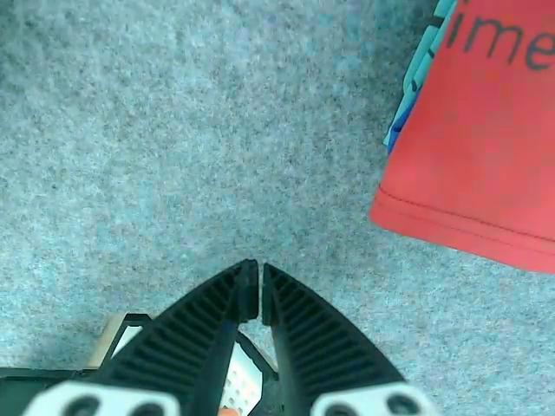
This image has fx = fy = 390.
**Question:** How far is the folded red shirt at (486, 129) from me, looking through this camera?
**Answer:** About 15.5 cm.

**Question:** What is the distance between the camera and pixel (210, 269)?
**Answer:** About 23.9 cm.

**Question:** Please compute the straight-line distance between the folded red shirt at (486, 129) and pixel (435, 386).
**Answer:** About 20.1 cm.

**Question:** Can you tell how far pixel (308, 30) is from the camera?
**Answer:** About 18.3 cm.

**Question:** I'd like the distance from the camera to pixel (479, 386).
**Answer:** About 27.7 cm.

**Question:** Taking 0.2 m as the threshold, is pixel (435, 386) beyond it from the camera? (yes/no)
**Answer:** Yes.

